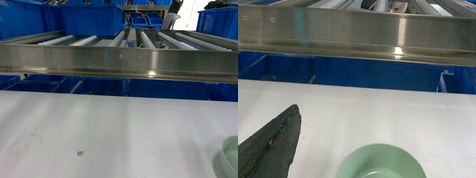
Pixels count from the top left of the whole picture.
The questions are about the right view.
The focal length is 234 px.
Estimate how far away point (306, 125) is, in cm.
42.7
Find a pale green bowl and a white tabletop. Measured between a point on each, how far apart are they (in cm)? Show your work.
Pale green bowl: pixel (382, 172), depth ≈ 34.7 cm
White tabletop: pixel (360, 109), depth ≈ 47.4 cm
Difference in the image plane ≈ 8.0 cm
Depth difference = 47.4 − 34.7 = 12.7 cm
Total distance = √(difference in the image plane² + depth difference²) = √(8.0² + 12.7²) = 15.0 cm
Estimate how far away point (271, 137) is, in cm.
7.8
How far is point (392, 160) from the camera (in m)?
0.35
